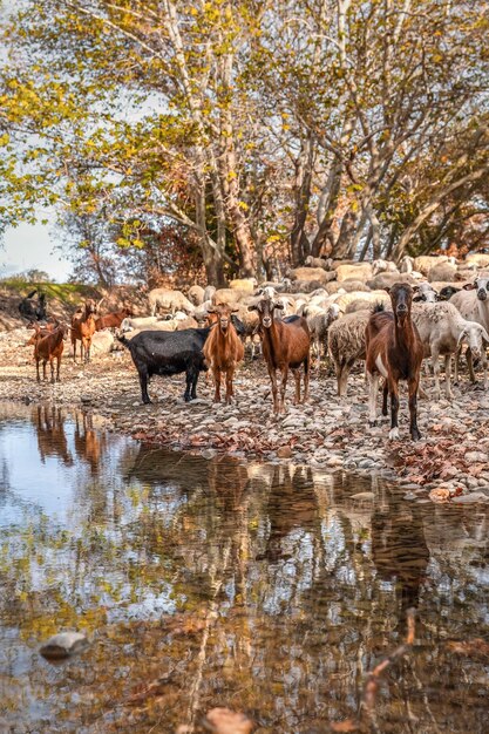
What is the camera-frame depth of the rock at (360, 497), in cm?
770.3
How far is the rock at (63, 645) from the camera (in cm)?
417.2
